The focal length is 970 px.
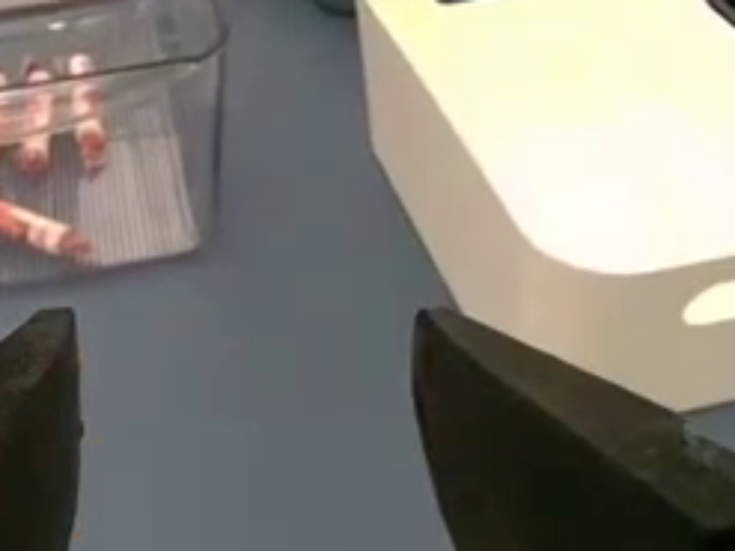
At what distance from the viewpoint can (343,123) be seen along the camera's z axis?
44.9 centimetres

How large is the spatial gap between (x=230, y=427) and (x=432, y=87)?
13.2cm

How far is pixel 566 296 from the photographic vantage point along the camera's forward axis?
28.4 centimetres

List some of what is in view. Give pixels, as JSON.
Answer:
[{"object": "clear tray", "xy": [19, 75]}]

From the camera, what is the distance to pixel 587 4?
17.08 inches

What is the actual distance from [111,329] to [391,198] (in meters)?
0.131

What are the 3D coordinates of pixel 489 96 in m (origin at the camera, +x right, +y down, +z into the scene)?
(0.052, -0.080, 0.444)

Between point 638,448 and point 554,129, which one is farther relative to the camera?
point 554,129

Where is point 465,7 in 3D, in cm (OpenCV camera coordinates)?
(4.1, -11.6, 42.5)

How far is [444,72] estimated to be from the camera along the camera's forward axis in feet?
1.428

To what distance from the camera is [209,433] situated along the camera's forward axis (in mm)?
326

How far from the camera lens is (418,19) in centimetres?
41.8

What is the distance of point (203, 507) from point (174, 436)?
0.029 meters

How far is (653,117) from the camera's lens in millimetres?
436

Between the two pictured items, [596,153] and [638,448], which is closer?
[638,448]

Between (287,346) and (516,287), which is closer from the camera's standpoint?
(516,287)

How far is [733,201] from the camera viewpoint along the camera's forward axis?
40.0 centimetres

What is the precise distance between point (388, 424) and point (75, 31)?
0.939 ft
